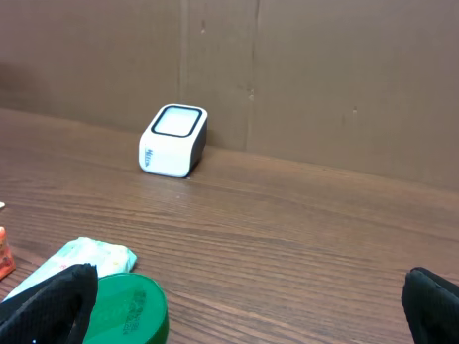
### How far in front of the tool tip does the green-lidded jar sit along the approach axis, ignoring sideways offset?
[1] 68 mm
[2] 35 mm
[1]

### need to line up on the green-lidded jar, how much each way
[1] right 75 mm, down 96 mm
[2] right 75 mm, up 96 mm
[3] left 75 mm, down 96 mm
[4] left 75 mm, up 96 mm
[3]

